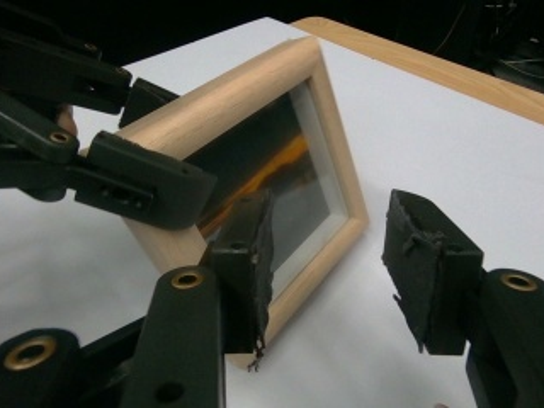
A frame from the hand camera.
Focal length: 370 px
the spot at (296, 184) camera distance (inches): 7.9
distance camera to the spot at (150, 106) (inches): 6.8
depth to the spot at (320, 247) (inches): 8.5
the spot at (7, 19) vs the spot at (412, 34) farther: spot at (412, 34)
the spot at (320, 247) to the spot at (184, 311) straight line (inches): 6.3
